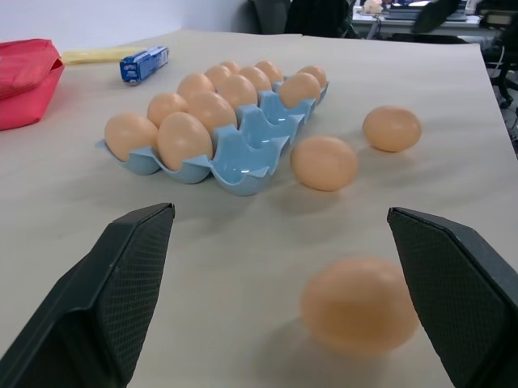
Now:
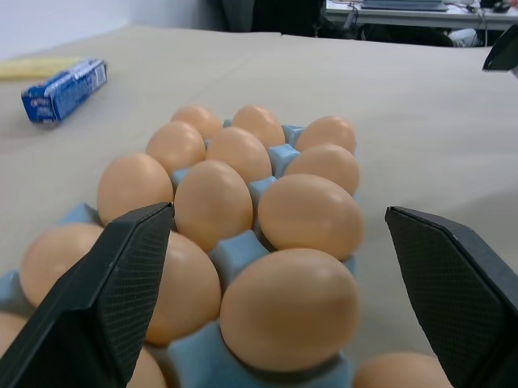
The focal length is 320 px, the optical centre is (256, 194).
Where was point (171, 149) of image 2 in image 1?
[216, 82]
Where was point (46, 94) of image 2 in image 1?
[134, 62]
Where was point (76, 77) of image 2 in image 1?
[151, 54]
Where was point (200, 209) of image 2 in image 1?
[231, 99]
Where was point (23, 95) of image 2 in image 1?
[121, 62]
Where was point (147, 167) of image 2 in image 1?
[204, 83]
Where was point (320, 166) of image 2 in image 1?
[299, 86]
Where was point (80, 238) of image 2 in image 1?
[175, 100]
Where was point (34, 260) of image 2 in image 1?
[153, 109]
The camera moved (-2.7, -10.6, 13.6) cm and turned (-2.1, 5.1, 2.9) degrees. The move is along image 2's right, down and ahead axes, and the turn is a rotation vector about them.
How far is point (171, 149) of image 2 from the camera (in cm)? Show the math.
Match in image 1: (216, 82)
Lens distortion: small
With the camera's turn undone = (216, 82) rotated by (2.1, -5.1, -2.9) degrees = (180, 70)
Shift in y = 70 - 149 = -79 px
Pixels from centre = 70 - 194 = -124 px
Depth = (focal length * move down - pixels from centre * move ahead) / shift = (320 * (-10.6) - (-124) * 13.6) / (-79) = (-3392 - (-1686.4)) / (-79) = -1705.6 / (-79) = 21.6 cm
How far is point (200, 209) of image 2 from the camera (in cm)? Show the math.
Match in image 1: (231, 99)
Lens distortion: small
With the camera's turn undone = (231, 99) rotated by (2.1, -5.1, -2.9) degrees = (196, 87)
Shift in y = 87 - 209 = -122 px
Pixels from centre = 87 - 194 = -107 px
Depth = (focal length * move down - pixels from centre * move ahead) / shift = (320 * (-10.6) - (-107) * 13.6) / (-122) = (-3392 - (-1455.2)) / (-122) = -1936.8 / (-122) = 15.9 cm
